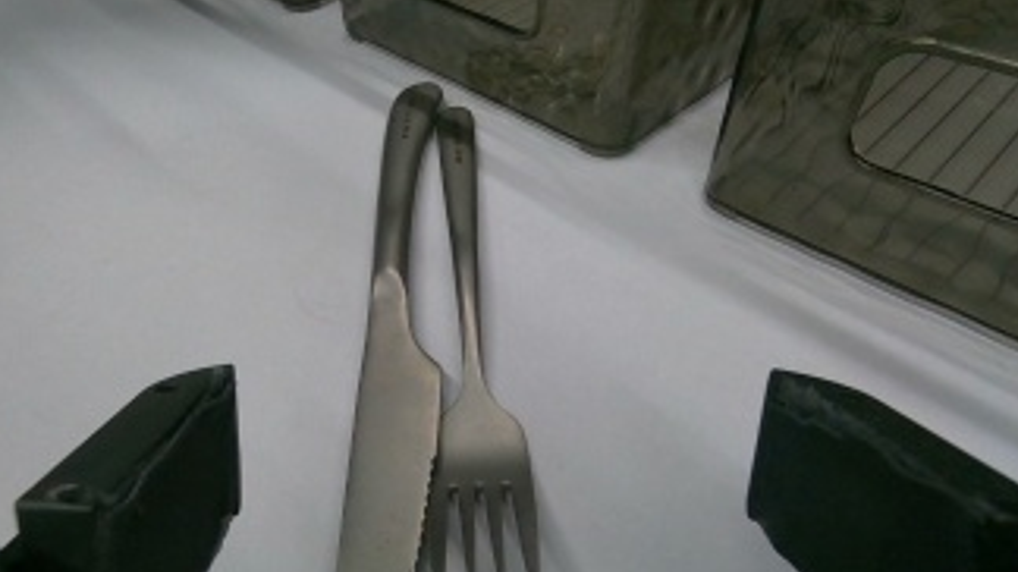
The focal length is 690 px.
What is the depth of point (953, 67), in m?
0.24
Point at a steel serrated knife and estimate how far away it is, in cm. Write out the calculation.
Location: (397, 413)
Edge pixels: (358, 403), (439, 412)
Apparent span = √((439 - 358)² + (412 - 403)²) = 81 px
Physical span ≈ 2.0 cm
Depth = focal length · physical span / apparent span = 690 · 2.0 / 81 = 17.0 cm
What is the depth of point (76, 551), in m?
0.06
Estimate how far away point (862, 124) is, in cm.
22.6
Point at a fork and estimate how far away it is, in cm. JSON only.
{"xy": [485, 473], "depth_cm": 15.1}
